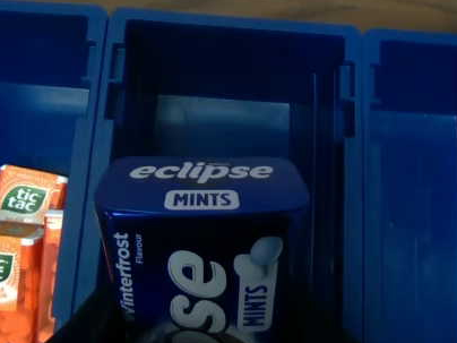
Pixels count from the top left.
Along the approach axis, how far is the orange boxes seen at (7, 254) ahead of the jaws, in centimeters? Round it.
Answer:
5 cm.
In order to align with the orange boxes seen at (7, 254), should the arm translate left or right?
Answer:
Left.
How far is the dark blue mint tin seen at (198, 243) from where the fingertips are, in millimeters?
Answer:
43 mm.
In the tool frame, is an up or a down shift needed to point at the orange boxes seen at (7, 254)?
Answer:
Down.
